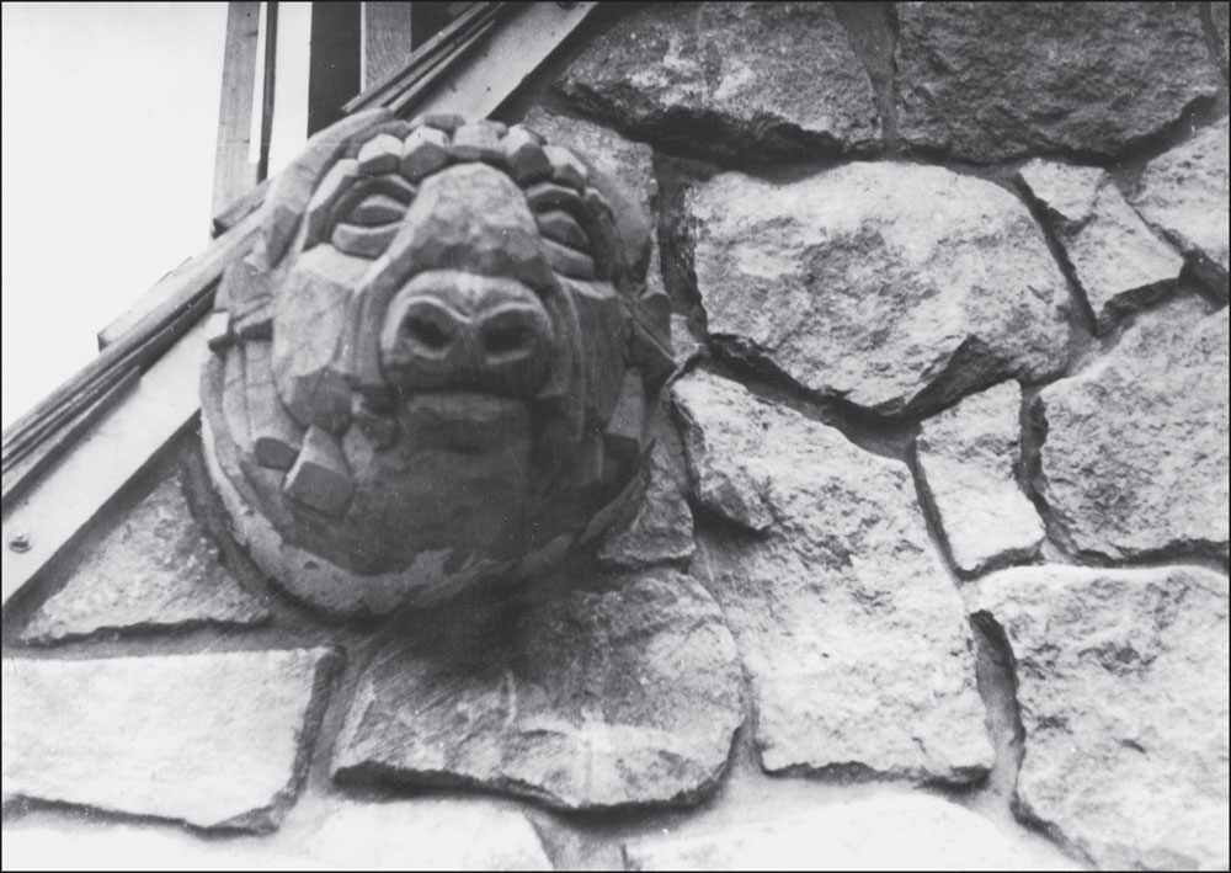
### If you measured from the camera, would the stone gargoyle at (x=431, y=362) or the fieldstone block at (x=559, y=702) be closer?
The stone gargoyle.

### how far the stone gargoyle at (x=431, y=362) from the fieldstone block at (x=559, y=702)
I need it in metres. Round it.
Approx. 0.49 m.

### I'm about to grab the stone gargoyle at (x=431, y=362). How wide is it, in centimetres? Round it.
Approx. 47 cm.

